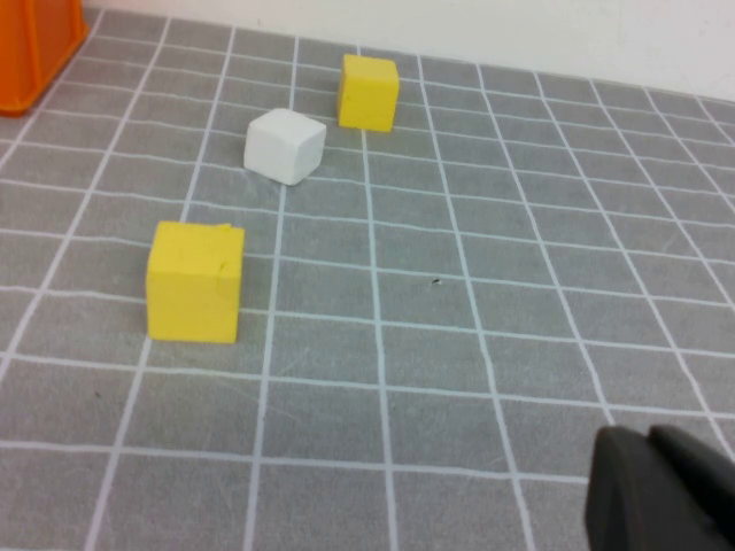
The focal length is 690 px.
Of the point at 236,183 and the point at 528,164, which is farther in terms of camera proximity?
the point at 528,164

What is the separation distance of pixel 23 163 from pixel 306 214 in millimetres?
149

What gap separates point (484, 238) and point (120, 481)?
0.761 ft

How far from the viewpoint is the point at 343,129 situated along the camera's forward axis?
459 mm

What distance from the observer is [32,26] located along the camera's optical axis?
388mm

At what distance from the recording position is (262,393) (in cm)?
27.7

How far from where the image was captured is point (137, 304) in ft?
0.993

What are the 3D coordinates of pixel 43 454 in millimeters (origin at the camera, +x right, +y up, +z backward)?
(-111, -56, -241)

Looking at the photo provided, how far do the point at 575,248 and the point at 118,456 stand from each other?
26.8 cm

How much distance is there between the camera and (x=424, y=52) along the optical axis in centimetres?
58.2

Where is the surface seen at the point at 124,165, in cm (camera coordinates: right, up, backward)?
(-13.1, 6.9, -38.2)

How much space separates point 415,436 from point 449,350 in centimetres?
5.4

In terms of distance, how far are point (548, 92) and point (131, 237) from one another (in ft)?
1.221

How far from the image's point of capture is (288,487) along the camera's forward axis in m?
0.247

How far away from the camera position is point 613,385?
315 mm

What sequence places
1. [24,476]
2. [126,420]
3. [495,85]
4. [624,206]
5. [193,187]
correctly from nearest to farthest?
[24,476], [126,420], [193,187], [624,206], [495,85]

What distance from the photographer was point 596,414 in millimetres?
299

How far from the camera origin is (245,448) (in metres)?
0.256

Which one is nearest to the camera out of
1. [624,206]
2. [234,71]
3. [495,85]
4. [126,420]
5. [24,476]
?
[24,476]

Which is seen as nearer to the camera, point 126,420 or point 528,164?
point 126,420

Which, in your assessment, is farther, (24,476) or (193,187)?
(193,187)

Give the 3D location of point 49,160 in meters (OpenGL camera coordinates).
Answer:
(-0.168, 0.071, -0.374)

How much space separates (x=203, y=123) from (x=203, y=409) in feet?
0.746
